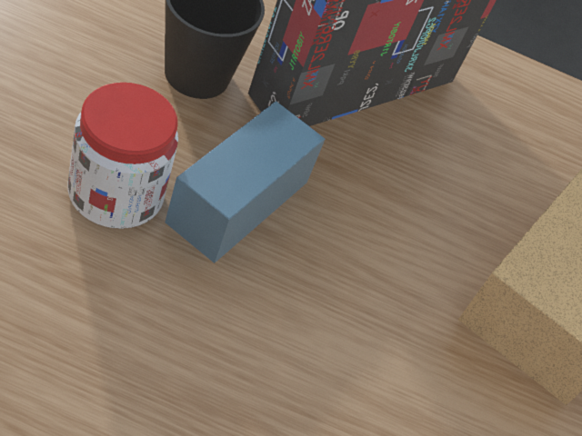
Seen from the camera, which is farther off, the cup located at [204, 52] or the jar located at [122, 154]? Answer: the cup
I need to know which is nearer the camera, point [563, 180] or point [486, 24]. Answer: point [563, 180]
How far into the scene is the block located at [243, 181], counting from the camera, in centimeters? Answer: approximately 79.0 cm
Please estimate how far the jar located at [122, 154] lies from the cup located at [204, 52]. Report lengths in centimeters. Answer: approximately 16.1 cm
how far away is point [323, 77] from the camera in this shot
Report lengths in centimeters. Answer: approximately 87.3 cm
